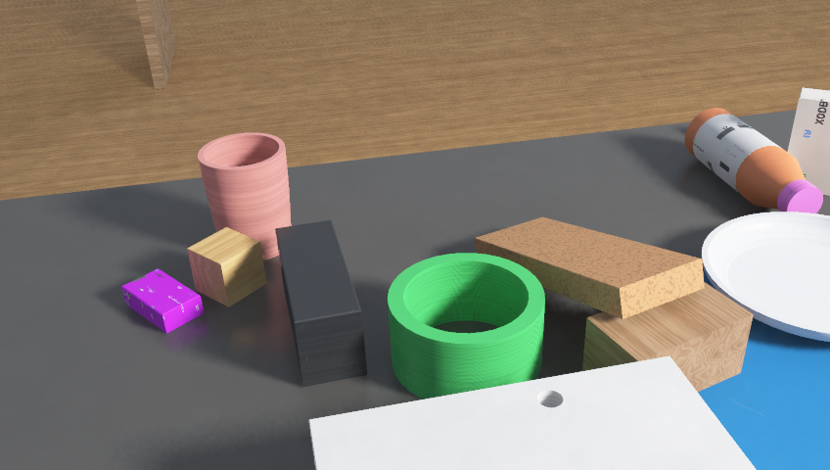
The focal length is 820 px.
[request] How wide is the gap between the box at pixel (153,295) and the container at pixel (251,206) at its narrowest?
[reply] 2 inches
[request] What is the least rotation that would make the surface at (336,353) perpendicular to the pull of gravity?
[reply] 90 deg
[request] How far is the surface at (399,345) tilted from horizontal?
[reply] 90 deg
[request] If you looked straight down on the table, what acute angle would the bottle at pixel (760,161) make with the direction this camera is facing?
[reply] 11 deg
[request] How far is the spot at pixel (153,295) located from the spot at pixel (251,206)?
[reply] 4 inches
